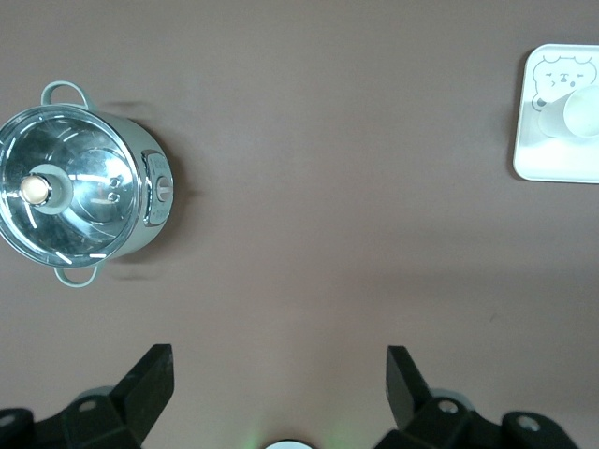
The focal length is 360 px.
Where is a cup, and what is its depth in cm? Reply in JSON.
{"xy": [568, 117], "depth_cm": 53.4}
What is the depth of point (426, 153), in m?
0.630
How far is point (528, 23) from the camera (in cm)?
59.4
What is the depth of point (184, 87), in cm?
63.2
